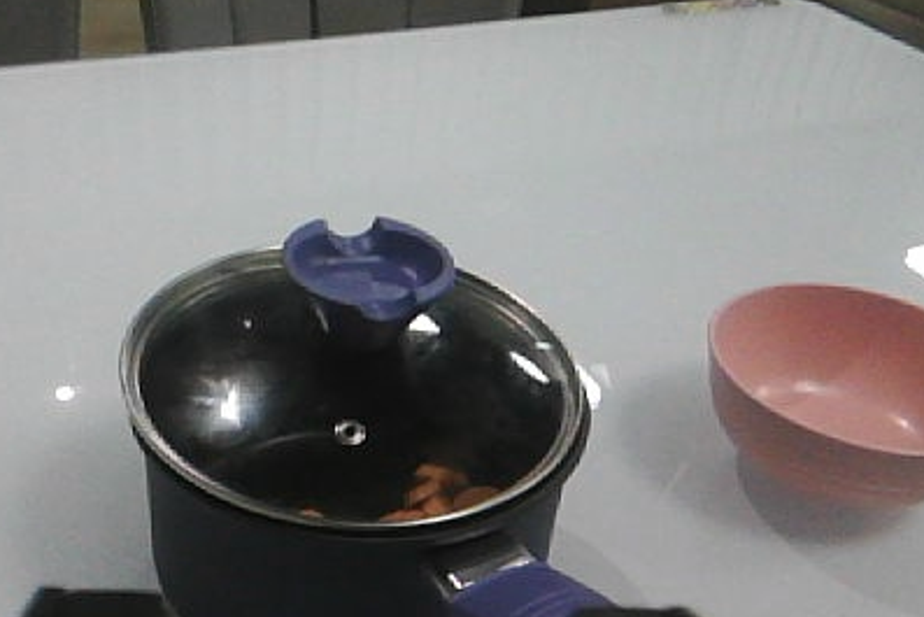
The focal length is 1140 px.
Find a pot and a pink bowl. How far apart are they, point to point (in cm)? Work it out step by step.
Pot: pixel (375, 373), depth ≈ 39.9 cm
Pink bowl: pixel (853, 394), depth ≈ 56.2 cm
Offset across the image ≈ 23.3 cm
Depth offset = 56.2 − 39.9 = 16.3 cm
Distance = √(offset across the image² + depth offset²) = √(23.3² + 16.3²) = 28.4 cm
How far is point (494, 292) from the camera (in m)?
0.470
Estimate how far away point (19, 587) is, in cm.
45.2
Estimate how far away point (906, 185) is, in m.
0.817
